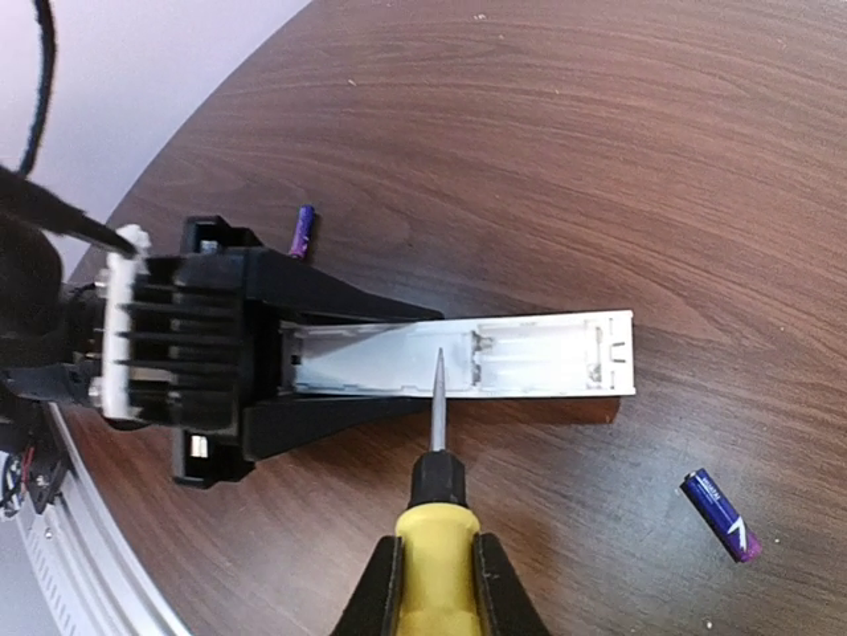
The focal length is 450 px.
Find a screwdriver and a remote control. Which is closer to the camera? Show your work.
Screwdriver: at (437, 524), depth ≈ 8.5 cm
Remote control: at (530, 355), depth ≈ 16.0 cm
Depths: 8.5 < 16.0
Answer: screwdriver
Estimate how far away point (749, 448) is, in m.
0.147
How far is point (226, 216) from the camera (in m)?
0.340
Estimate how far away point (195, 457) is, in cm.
14.1
